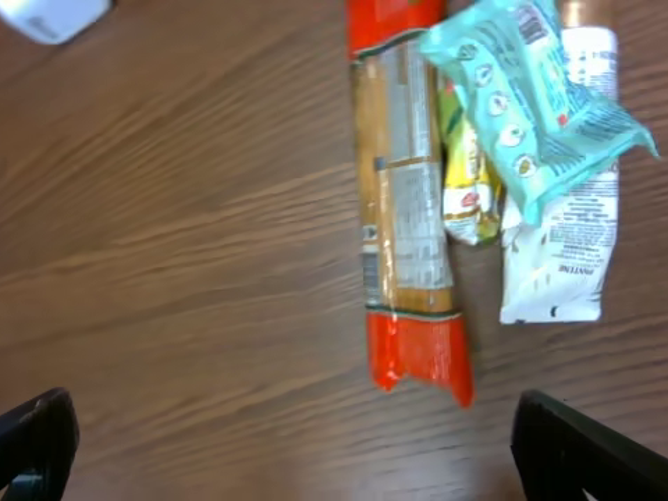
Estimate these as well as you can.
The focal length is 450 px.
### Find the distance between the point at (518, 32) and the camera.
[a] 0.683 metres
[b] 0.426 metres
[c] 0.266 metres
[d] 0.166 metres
[c]

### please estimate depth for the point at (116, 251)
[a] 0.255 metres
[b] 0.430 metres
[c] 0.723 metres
[b]

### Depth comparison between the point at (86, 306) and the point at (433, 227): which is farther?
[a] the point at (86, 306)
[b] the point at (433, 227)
[a]

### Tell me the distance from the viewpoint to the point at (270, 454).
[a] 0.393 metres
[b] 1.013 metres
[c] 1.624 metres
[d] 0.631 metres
[a]

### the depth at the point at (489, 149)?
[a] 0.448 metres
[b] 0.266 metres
[b]

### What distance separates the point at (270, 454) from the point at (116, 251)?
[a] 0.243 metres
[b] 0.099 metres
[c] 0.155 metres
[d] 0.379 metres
[a]

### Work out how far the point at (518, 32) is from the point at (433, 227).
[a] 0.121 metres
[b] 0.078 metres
[a]

